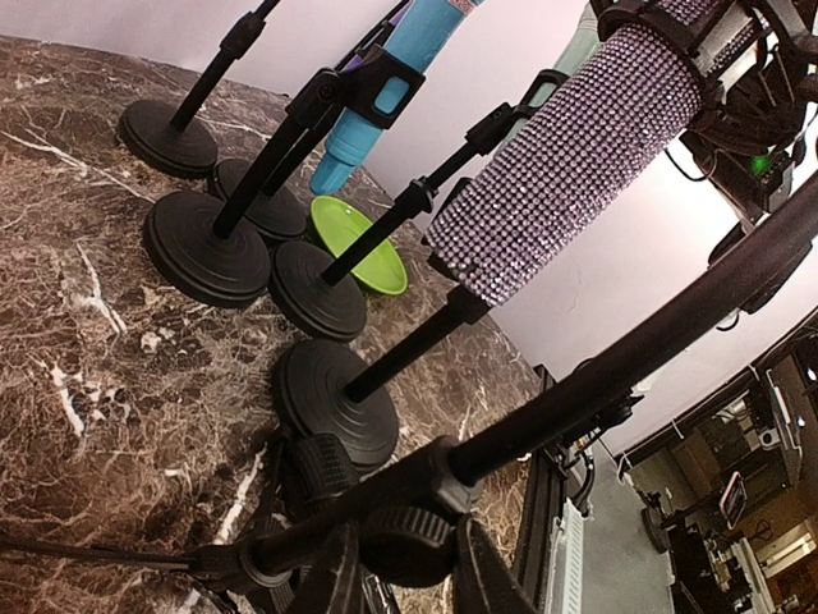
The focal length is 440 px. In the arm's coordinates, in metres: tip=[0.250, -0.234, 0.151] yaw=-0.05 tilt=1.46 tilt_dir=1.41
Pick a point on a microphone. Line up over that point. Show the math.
Microphone: pixel (592, 140)
Going straight down, the gripper lands at: (408, 541)
Gap right in the picture ≈ -0.015 m, ignoring height (the point only appears right of the landing spot because of the viewpoint)
Gap up in the picture ≈ 0.072 m
Picture right, in the arm's axes = (cos(yaw), sin(yaw)) = (cos(-0.05), sin(-0.05)) = (0.999, -0.050)
Picture up, in the arm's axes = (-sin(yaw), cos(yaw)) = (0.050, 0.999)
Move = gap right * picture right + gap up * picture up = -0.015 * (0.999, -0.050) + 0.072 * (0.050, 0.999) = (-0.011, 0.073) m
Goal = tip + move = (0.250, -0.234) + (-0.011, 0.073) = (0.239, -0.161) m
Length of the move = sqrt((-0.011)^2 + 0.073^2) = 0.074 m
Already lined up (within 0.02 m)? 0.074 >= 0.02, so no
